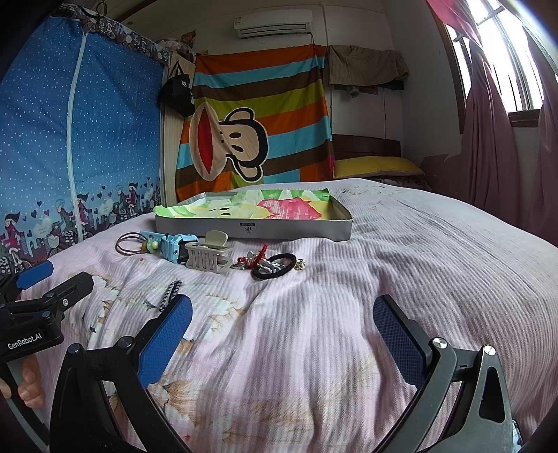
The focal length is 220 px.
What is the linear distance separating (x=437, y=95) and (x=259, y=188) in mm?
1465

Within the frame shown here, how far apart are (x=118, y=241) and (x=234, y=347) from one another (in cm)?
26.8

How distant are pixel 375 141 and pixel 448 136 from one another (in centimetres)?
78.2

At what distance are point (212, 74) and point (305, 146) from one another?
1158 mm

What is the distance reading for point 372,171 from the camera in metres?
1.27

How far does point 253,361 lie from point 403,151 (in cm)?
210.3

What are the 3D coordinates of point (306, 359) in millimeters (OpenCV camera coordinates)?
(18, 89, 134)

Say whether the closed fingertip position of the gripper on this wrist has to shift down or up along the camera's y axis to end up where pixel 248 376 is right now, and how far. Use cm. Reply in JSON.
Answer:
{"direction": "down", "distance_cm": 5.7}

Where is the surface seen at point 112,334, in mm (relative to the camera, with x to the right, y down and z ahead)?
(-147, 87, 130)

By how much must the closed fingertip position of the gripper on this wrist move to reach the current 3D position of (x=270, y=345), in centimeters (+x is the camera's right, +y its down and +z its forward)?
(-0.8, 4.5, 1.5)

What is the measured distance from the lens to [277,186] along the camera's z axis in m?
0.73

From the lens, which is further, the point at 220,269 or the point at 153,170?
the point at 153,170

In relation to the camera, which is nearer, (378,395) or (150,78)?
(378,395)

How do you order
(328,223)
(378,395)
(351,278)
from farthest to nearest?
(328,223), (351,278), (378,395)

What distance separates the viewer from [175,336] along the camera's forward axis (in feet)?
0.28

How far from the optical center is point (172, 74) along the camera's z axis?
1.15 metres

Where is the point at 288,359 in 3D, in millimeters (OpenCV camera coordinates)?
(6, 88, 133)

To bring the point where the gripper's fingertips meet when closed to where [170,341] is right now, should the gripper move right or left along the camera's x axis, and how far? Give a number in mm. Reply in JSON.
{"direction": "left", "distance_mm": 51}

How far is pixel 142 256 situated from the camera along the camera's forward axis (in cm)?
23.8

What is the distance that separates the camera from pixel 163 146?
130.4cm

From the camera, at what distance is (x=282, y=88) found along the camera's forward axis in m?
1.60

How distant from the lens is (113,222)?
830mm

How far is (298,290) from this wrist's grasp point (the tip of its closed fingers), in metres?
0.09

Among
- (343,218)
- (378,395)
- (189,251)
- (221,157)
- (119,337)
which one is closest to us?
(378,395)

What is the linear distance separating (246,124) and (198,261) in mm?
1723

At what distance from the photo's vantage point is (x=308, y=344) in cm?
14.7

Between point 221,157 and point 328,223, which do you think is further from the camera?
point 221,157
